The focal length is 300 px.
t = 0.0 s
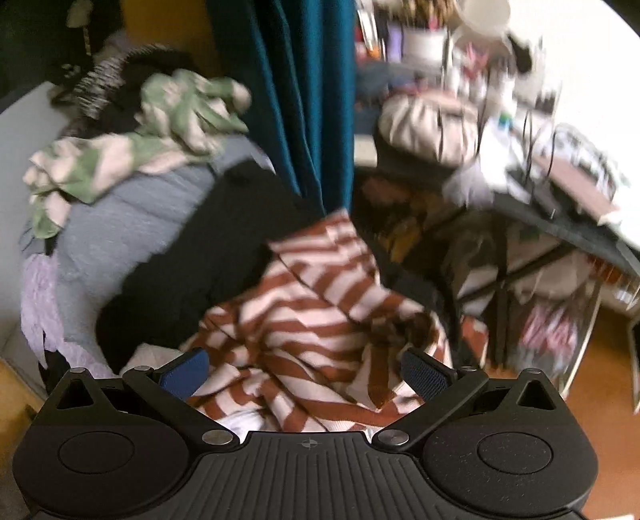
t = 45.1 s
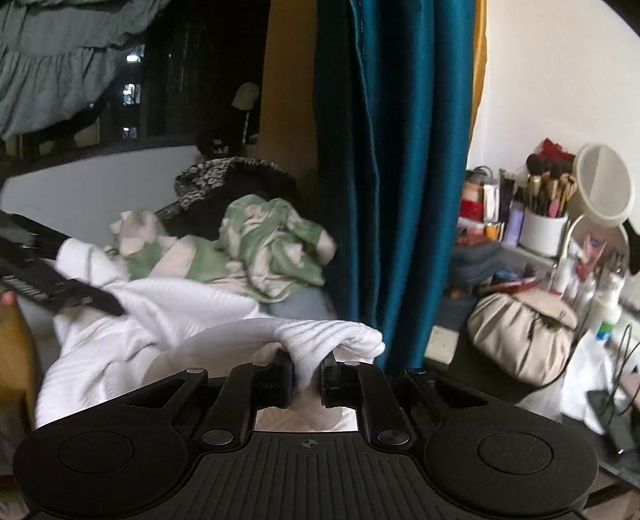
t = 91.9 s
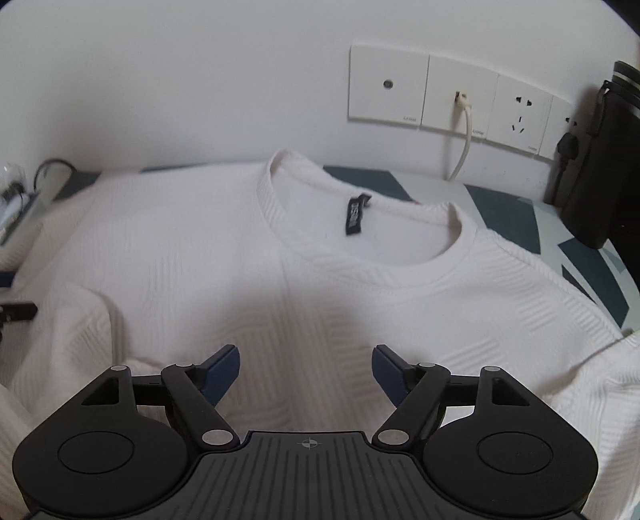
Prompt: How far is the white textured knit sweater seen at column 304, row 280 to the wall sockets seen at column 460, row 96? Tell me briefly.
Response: Roughly 10.6 inches.

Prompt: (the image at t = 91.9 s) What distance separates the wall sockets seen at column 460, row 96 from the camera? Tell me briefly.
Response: It's 10.2 inches away.

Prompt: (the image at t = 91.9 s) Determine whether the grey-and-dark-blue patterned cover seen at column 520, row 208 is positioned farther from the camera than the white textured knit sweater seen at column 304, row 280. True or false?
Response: true

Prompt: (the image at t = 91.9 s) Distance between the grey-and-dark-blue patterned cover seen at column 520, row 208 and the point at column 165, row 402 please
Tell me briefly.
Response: Approximately 16.6 inches.

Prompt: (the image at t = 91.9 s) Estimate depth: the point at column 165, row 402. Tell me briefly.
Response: Maybe 2.9 inches.

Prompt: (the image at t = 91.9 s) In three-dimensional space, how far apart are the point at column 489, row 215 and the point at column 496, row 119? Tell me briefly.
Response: Best guess: 4.7 inches.

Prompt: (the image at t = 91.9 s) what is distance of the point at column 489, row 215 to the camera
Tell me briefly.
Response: About 12.1 inches.

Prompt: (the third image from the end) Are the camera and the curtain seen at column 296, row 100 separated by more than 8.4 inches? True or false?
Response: true

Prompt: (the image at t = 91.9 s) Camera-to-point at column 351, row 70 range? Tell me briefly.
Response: That's 10.4 inches.

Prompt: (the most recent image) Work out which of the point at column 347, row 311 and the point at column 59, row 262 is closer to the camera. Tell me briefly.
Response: The point at column 347, row 311, it seems.

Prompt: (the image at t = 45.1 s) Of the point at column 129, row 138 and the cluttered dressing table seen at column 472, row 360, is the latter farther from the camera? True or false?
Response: false

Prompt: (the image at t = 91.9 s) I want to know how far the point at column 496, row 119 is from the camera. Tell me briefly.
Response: About 10.6 inches from the camera.

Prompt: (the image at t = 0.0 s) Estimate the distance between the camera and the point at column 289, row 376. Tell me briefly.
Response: Approximately 9.2 inches.

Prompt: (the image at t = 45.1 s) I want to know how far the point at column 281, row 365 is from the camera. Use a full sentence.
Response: The camera is 3.8 inches from the point at column 281, row 365.

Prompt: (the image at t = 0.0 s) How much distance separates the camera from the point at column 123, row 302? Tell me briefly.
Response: Its depth is about 12.1 inches.

